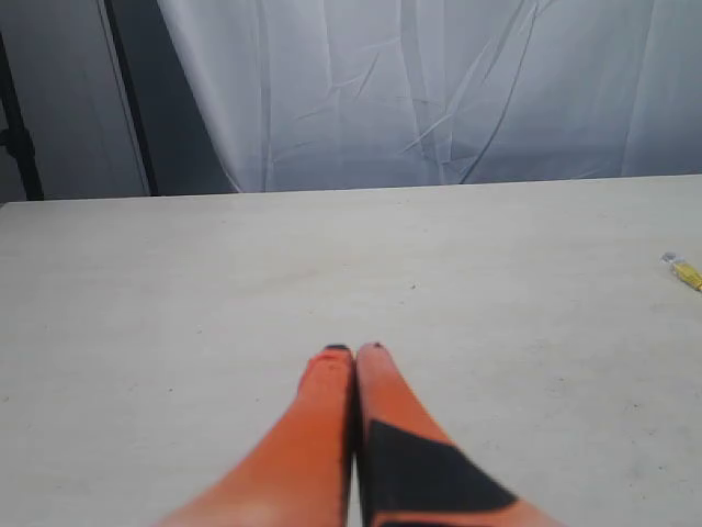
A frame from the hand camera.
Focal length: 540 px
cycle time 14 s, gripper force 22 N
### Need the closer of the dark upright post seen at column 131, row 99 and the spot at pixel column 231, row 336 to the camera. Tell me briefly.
The spot at pixel column 231, row 336, it seems.

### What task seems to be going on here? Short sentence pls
No clear task is visible; the gripper is just over a mostly empty table.

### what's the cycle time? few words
14 s

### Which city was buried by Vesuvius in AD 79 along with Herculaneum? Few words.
Pompeii

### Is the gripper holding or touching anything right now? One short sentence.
No, the fingers look closed together with nothing visible between them.

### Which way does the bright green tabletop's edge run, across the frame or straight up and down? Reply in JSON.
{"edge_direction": "across the frame", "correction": "the tabletop is pale off-white, not bright green"}

